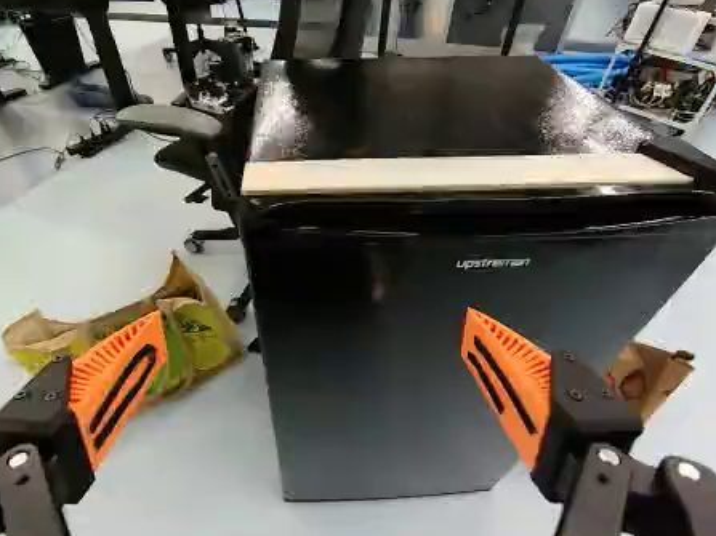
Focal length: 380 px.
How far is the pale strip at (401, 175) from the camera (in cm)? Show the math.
Real size ≈ 40.6 cm
Endpoints: (244, 180), (673, 169)
Apparent size = √((673 - 244)² + (180 - 169)²) = 429 px
Distance = focal length · real size / apparent size = 380 · 40.6 / 429 = 36.0 cm
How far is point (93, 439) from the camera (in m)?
0.12
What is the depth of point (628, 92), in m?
2.23
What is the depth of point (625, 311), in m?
0.42
